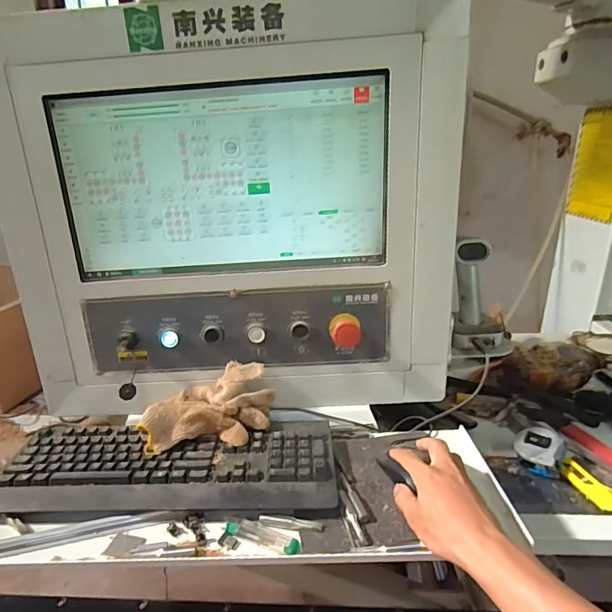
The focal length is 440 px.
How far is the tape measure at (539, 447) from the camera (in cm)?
70.4
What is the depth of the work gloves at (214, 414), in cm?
64.5
